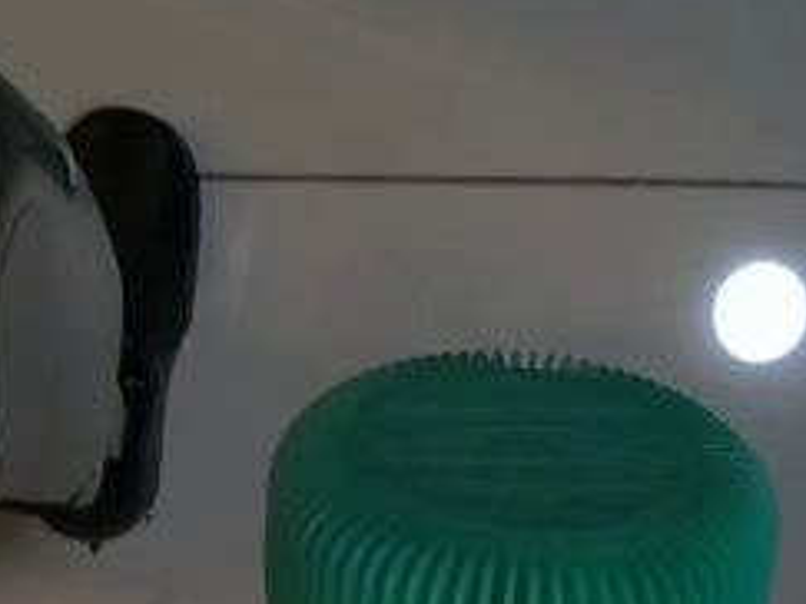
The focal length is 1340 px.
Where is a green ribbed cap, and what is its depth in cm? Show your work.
Pixel: (515, 545)
Opposite edges: (267, 592), (767, 592)
Size in the image = 767 - 267 = 500 px
Actual size ≈ 2.7 cm
Distance = focal length * actual size / size in the image = 1340 * 2.7 / 500 = 7.2 cm
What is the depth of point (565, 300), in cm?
61.3
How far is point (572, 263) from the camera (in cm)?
61.1
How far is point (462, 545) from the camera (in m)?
0.07
